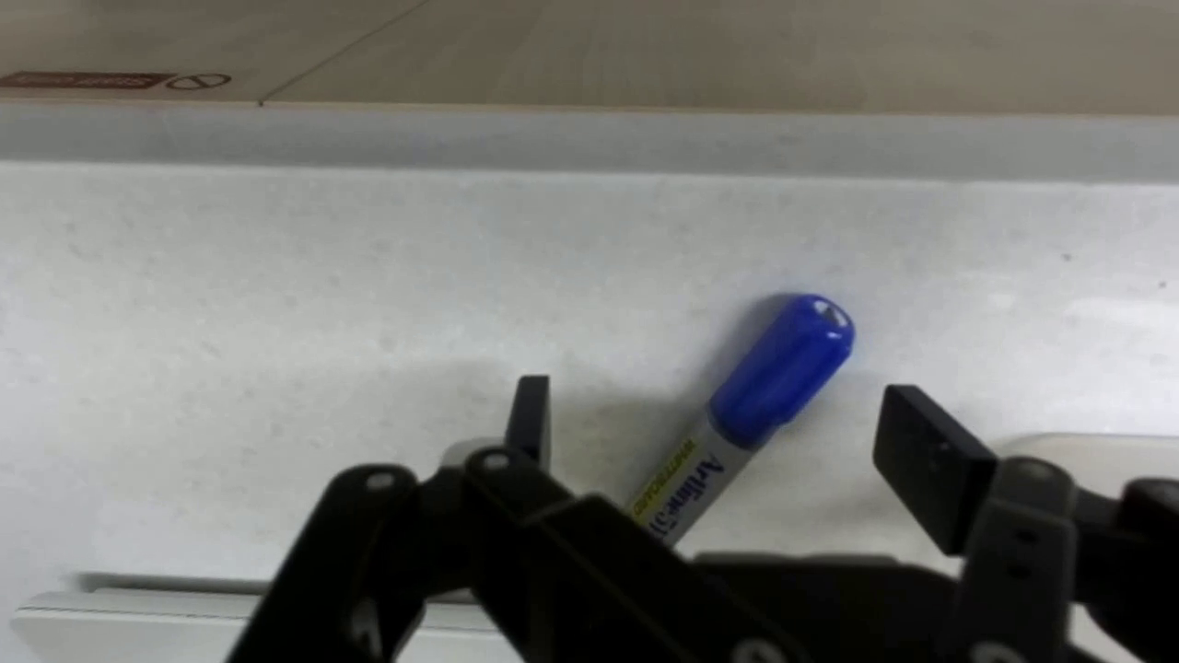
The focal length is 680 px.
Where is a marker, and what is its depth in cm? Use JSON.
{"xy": [744, 414], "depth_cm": 16.3}
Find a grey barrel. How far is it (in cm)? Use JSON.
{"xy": [687, 486], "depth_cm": 17.6}
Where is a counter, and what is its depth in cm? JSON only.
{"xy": [276, 304], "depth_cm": 17.3}
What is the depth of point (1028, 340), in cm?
16.5
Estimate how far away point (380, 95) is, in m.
0.25
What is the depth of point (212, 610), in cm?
22.5
